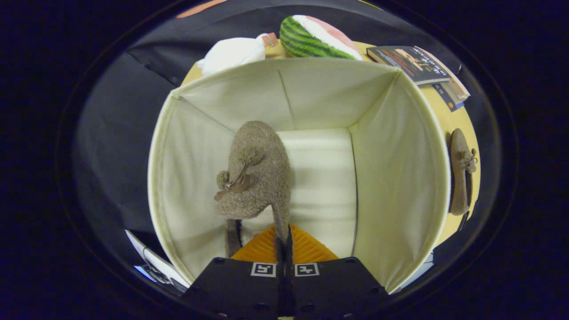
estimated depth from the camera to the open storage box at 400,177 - 9.3 centimetres
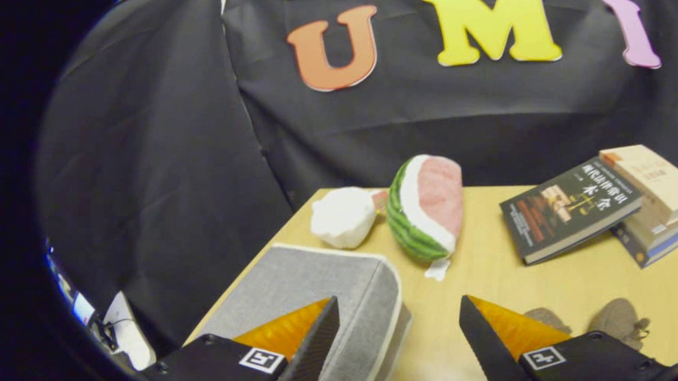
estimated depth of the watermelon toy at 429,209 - 40.0 centimetres
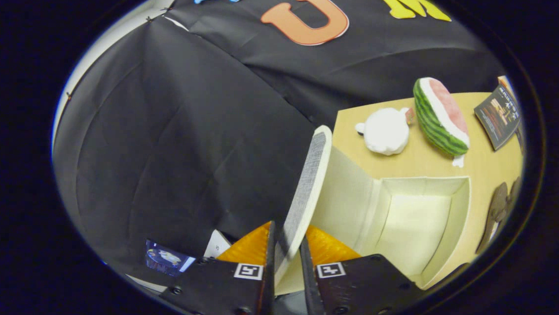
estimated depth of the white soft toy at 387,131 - 36.6 centimetres
